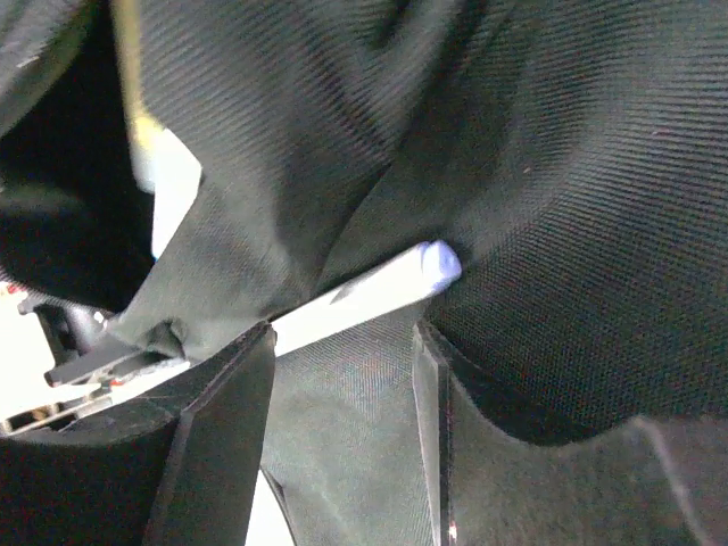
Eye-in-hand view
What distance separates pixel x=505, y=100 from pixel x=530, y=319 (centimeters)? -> 4.6
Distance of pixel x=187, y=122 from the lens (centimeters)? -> 9.5
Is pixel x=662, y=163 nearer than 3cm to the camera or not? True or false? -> False
